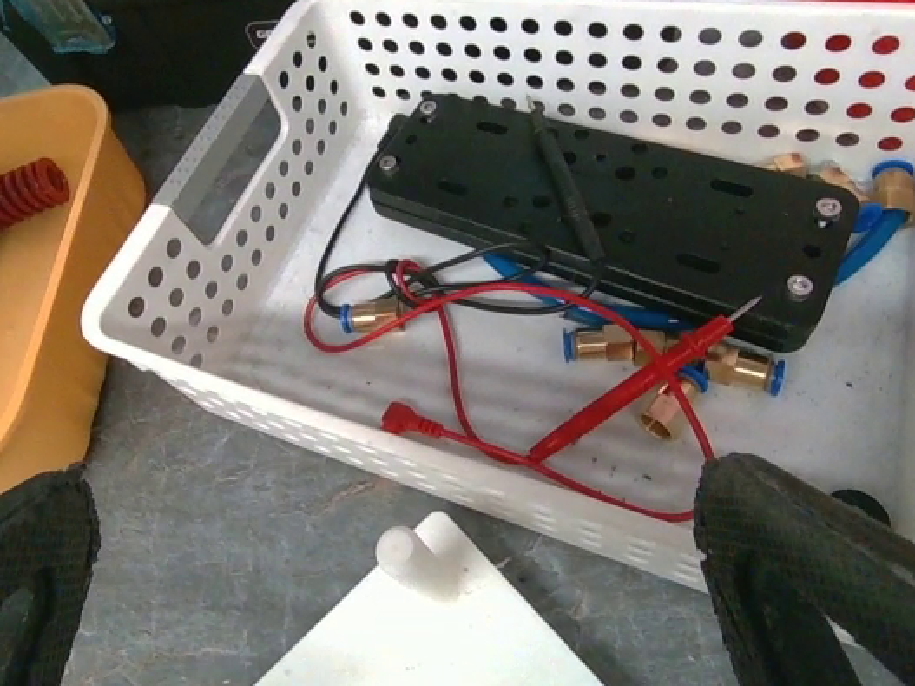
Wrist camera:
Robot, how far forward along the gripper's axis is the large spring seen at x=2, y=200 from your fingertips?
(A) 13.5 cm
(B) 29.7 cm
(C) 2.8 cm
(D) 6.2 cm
B
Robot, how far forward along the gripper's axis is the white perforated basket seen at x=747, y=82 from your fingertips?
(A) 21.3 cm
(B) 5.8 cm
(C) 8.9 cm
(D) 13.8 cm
A
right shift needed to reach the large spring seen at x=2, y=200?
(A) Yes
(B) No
B
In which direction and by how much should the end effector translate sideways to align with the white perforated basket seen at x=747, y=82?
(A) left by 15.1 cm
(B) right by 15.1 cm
B
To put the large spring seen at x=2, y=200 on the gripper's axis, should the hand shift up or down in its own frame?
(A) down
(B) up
A
